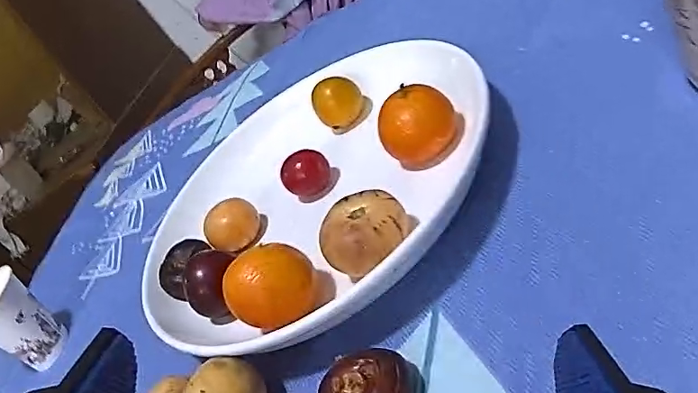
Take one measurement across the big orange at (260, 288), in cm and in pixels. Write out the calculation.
Physical size ≈ 4.7 cm
Endpoints: (225, 302), (314, 269)
Size in the image = √((314 − 225)² + (302 − 269)²) = 95 px
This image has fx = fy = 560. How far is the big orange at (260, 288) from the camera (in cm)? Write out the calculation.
Depth = focal length × physical size ÷ size in the image = 560 × 4.7 ÷ 95 = 27.7 cm
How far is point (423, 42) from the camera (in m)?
0.37
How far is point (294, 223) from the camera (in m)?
0.36
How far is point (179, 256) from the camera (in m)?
0.35
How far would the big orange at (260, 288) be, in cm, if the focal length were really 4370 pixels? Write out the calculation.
Depth = focal length × physical size ÷ size in the image = 4370 × 4.7 ÷ 95 = 216.2 cm
